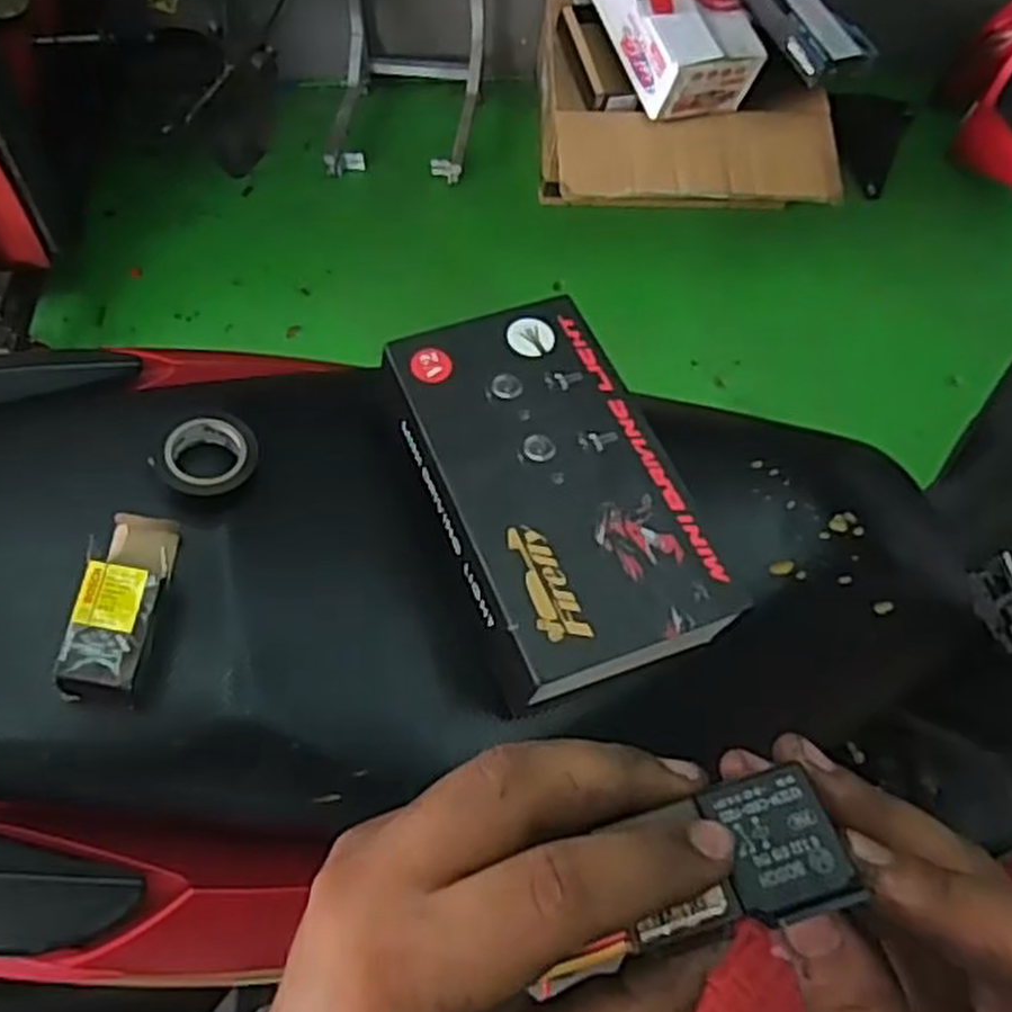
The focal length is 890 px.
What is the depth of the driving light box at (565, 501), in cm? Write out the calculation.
Edges: (487, 315), (634, 671)
True span ≈ 21.7 cm
Apparent span = sqrt((634 - 487)^2 + (671 - 315)^2) = 385 px
Distance from the camera = focal length * true span / apparent span = 890 * 21.7 / 385 = 50.2 cm
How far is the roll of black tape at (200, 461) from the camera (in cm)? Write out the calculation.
Edges: (155, 461), (256, 461)
True span ≈ 5.6 cm
Apparent span = 256 - 155 = 101 px
Distance from the camera = focal length * true span / apparent span = 890 * 5.6 / 101 = 49.3 cm
